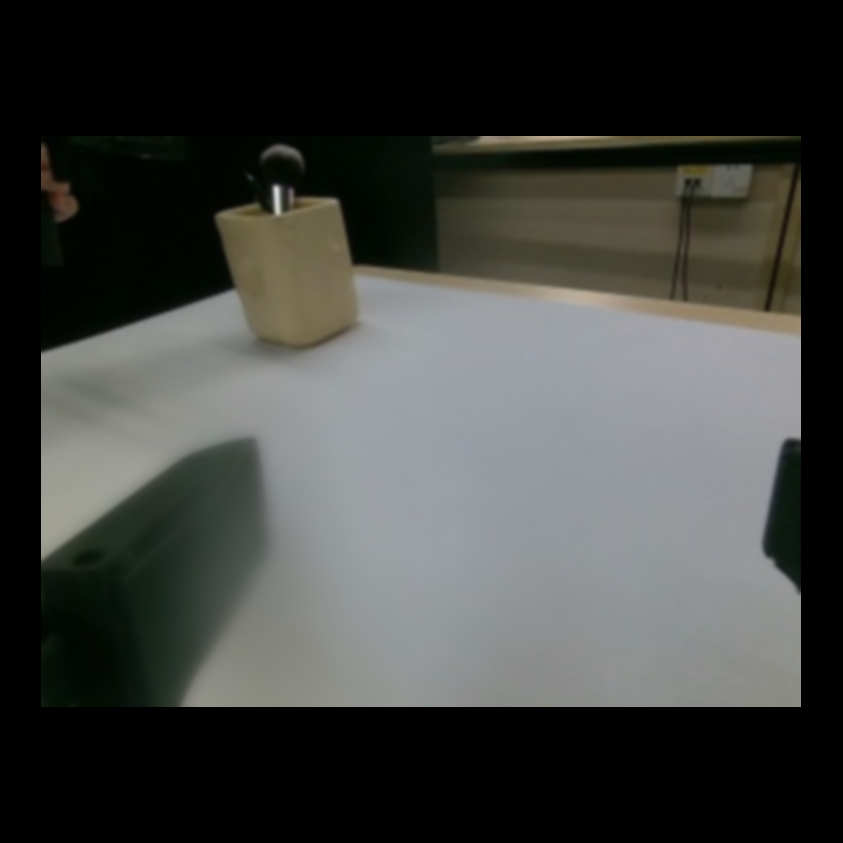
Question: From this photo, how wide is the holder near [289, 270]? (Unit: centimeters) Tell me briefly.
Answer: Somewhere near 9.4cm.

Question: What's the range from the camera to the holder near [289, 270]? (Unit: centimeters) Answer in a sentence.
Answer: I'd estimate 39.9cm.

